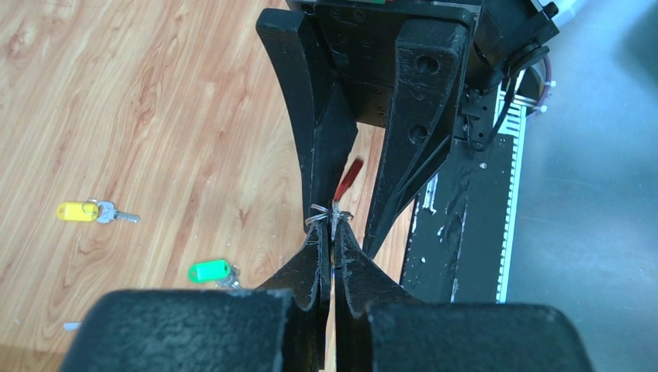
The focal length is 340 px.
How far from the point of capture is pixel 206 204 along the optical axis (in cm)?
40.9

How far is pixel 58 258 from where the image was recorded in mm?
383

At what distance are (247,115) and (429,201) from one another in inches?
10.26

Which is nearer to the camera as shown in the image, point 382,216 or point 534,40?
point 382,216

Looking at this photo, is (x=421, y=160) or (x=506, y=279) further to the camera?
(x=506, y=279)

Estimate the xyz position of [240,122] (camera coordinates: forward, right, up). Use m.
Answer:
(0.435, -0.123, 0.086)

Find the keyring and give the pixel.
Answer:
[351, 175]

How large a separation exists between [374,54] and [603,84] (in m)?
0.515

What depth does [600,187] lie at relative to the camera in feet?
1.476

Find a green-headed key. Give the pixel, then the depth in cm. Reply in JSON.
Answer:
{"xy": [209, 271], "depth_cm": 38.6}

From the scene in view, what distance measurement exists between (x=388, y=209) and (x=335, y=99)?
6.4 cm

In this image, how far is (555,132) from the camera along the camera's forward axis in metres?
0.463

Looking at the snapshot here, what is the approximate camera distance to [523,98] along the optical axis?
1.546 ft

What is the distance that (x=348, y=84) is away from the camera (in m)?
0.175

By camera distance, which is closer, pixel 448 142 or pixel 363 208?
pixel 448 142

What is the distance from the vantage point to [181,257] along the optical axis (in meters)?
0.394

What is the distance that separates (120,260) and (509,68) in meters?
0.496

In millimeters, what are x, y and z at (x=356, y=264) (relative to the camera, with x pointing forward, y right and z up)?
(97, 6, -22)

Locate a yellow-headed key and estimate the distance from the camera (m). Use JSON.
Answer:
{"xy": [81, 211], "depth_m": 0.392}

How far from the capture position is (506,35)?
0.341 m
